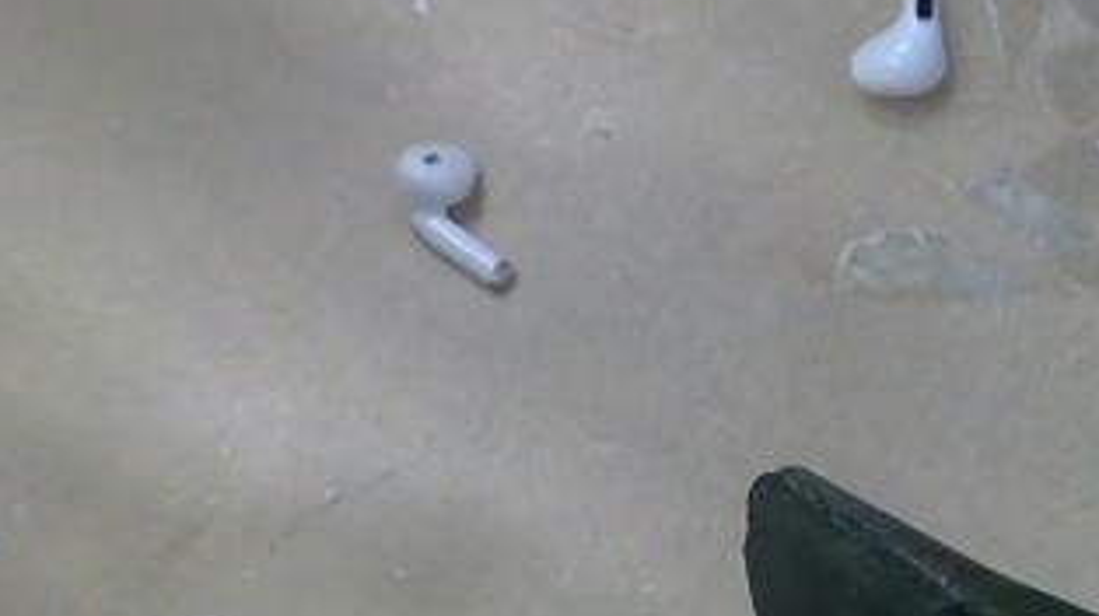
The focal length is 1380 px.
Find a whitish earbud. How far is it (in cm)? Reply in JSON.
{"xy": [439, 176], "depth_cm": 27.2}
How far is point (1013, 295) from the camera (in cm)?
24.4
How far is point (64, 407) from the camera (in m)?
0.30
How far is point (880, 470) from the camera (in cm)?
24.3
